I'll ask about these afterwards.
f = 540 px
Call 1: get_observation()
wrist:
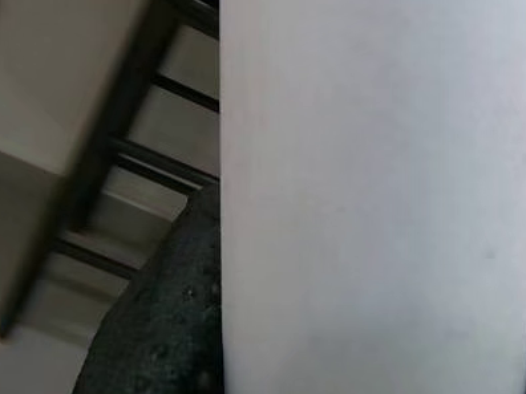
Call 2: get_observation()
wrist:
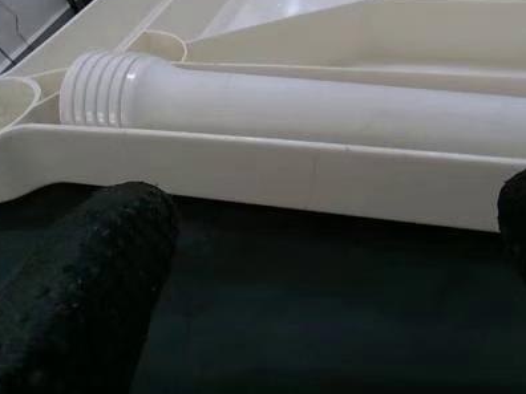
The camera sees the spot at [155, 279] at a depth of 8.9 cm.
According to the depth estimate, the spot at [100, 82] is 20.2 cm from the camera.
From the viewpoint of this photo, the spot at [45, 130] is 19.5 cm away.
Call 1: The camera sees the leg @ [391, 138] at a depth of 5.1 cm.
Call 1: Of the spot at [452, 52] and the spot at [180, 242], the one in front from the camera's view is the spot at [452, 52].
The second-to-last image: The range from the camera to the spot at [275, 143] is 5.6 cm.
